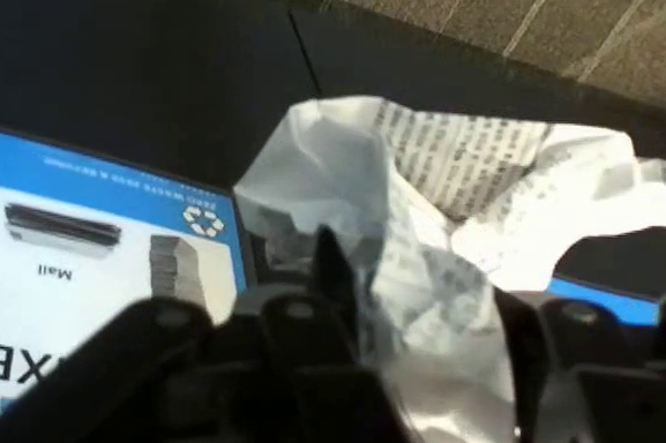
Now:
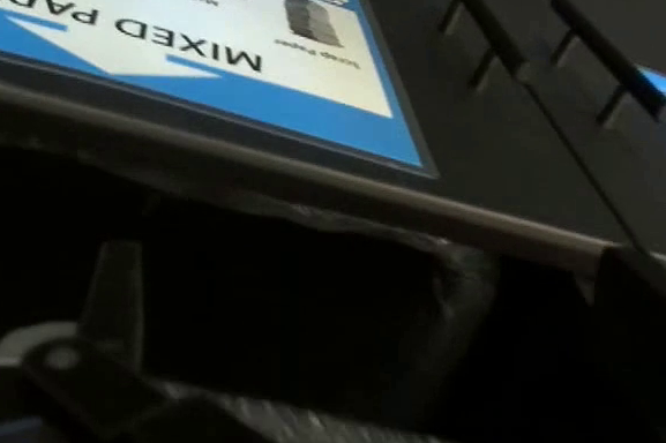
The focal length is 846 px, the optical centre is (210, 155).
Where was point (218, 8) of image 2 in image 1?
[71, 284]
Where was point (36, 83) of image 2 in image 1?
out of view
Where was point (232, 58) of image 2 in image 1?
hidden
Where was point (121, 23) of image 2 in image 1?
out of view
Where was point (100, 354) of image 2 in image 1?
on the gripper
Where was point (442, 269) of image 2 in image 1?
out of view
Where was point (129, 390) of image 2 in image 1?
on the gripper
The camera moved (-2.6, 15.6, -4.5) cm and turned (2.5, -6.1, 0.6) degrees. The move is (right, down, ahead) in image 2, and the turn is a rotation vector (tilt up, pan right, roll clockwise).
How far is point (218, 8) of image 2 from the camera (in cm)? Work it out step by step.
Match in image 1: (71, 284)
Lens distortion: small
Corrected for the turn = (71, 284) rotated by (-2.5, 6.1, -0.6) degrees = (163, 321)
Parallax in y = 321 − 8 = 313 px
Pixels from centre = 321 − 155 = 166 px
Depth = (focal length × move down − pixels from centre × move ahead) / parallax = (846 × 15.6 − 166 × (-4.5)) / 313 = (13197.6 − (-747)) / 313 = 13944.6 / 313 = 44.6 cm
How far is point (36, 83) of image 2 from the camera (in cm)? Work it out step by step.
Match in image 1: out of view, so can't triangulate
Estimated depth ≈ 32.6 cm
